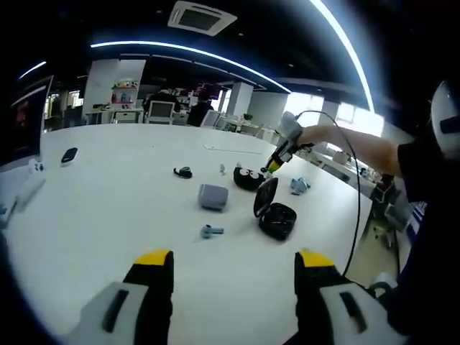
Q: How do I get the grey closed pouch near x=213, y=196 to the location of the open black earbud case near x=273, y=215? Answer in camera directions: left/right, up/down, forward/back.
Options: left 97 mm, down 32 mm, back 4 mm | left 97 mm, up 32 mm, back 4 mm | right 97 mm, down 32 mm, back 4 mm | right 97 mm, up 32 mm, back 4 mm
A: right 97 mm, down 32 mm, back 4 mm
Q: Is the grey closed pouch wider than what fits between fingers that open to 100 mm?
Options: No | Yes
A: No
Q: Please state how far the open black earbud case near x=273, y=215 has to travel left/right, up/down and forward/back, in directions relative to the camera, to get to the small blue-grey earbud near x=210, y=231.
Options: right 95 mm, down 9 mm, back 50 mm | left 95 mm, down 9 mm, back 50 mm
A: left 95 mm, down 9 mm, back 50 mm
